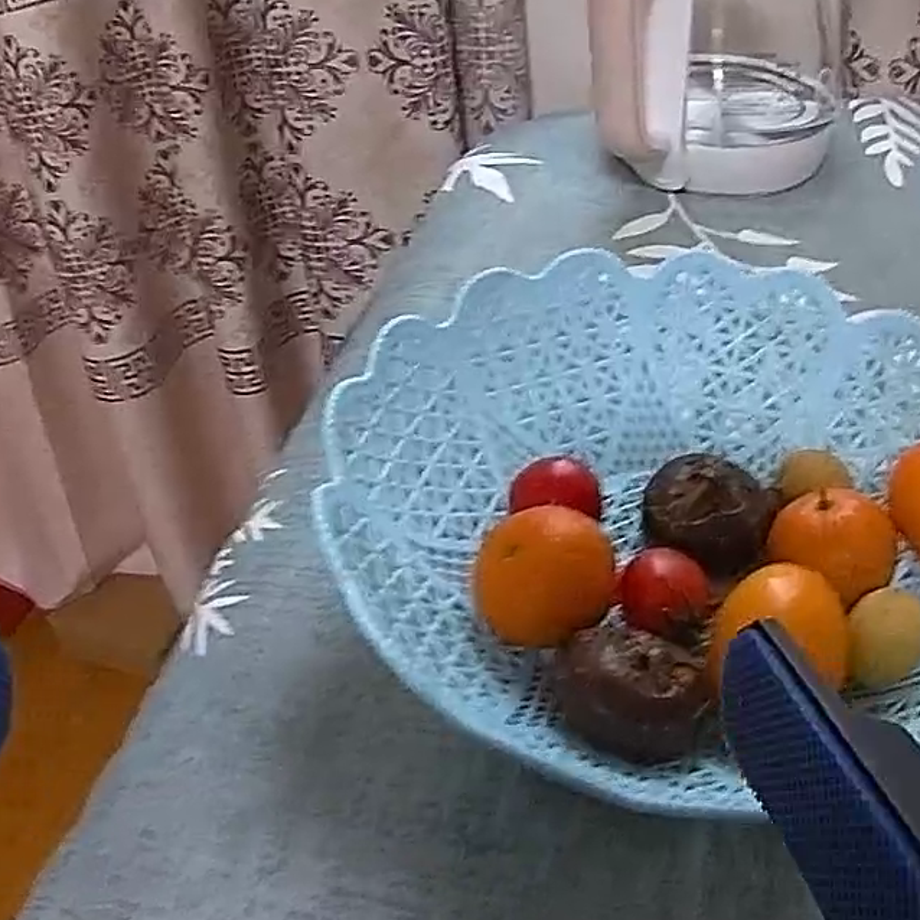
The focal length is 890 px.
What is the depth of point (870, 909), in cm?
6.4
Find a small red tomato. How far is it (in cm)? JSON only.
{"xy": [548, 483], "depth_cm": 25.7}
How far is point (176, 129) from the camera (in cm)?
73.5
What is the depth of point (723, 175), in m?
0.464
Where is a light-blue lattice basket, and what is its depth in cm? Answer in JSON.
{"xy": [596, 359], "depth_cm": 30.4}
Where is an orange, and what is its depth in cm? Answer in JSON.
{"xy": [548, 561], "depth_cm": 22.3}
